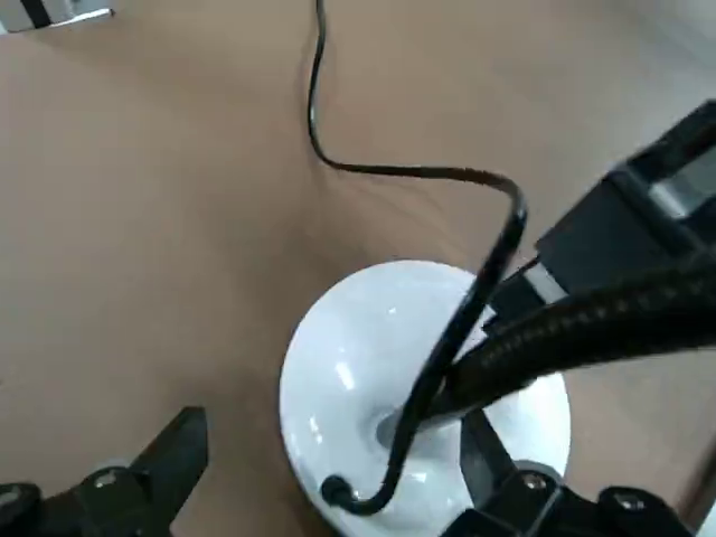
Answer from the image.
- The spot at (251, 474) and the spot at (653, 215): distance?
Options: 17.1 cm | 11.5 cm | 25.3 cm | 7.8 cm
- 17.1 cm
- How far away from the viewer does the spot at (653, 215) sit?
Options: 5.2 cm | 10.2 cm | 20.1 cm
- 10.2 cm
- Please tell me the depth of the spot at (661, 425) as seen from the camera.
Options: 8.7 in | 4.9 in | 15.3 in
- 8.7 in
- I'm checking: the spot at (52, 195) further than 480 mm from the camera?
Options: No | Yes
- No
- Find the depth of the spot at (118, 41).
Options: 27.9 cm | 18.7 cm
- 27.9 cm
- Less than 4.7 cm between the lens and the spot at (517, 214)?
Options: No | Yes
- No
